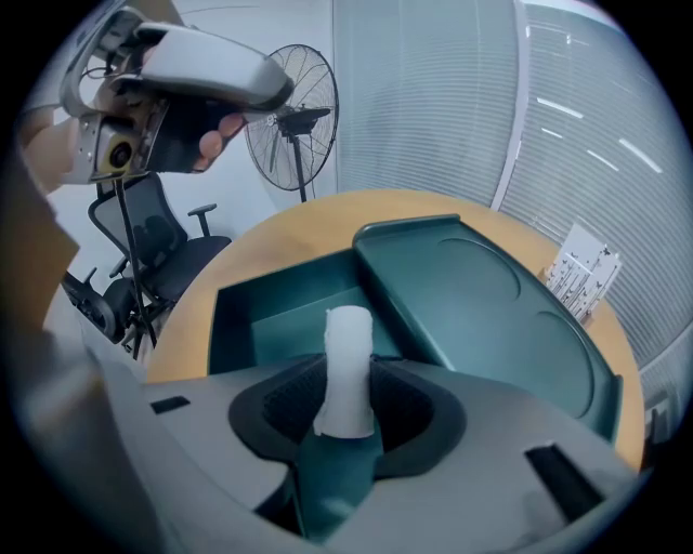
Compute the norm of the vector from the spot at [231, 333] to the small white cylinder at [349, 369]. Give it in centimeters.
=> roughly 10 cm
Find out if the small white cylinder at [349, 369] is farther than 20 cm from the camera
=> no
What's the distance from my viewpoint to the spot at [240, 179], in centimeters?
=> roughly 104 cm
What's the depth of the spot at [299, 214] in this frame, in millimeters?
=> roughly 374 mm
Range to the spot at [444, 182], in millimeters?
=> roughly 625 mm
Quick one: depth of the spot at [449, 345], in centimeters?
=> roughly 8 cm
